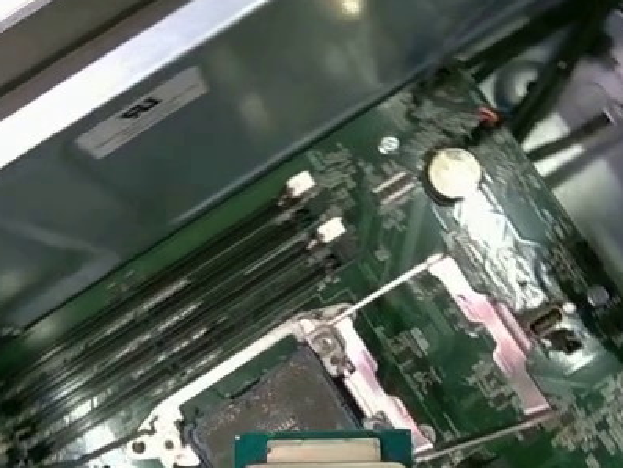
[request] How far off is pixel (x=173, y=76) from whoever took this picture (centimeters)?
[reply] Roughly 13.1 cm.
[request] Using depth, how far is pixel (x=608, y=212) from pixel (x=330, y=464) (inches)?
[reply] Looks like 7.0 in.
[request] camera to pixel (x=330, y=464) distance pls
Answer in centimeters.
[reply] I'd say 15.0 cm.
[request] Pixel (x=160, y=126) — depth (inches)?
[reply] The camera is 5.9 in from pixel (x=160, y=126).
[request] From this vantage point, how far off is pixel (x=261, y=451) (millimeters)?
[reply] About 151 mm from the camera.
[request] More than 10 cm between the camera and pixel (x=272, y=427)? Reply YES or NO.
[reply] YES.
